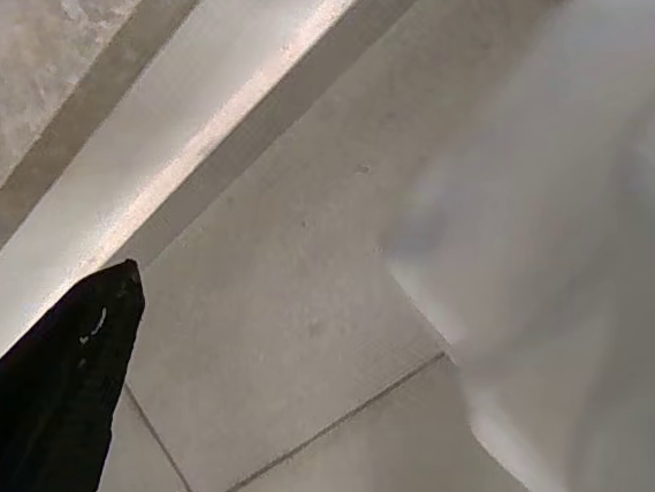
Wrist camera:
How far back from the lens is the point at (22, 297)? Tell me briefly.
In this image, the depth of the point at (22, 297) is roughly 709 mm.

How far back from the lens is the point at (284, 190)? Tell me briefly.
In this image, the depth of the point at (284, 190) is roughly 692 mm.

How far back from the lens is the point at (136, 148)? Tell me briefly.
In this image, the depth of the point at (136, 148) is roughly 586 mm.

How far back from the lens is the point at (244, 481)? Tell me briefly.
In this image, the depth of the point at (244, 481) is roughly 759 mm.

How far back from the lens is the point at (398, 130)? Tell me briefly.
In this image, the depth of the point at (398, 130) is roughly 628 mm.

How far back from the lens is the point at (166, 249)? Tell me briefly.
In this image, the depth of the point at (166, 249) is roughly 770 mm.

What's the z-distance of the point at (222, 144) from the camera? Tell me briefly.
In this image, the depth of the point at (222, 144) is roughly 640 mm.

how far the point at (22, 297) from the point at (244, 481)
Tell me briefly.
The estimated distance from the point at (244, 481) to the point at (22, 297) is 281 mm.

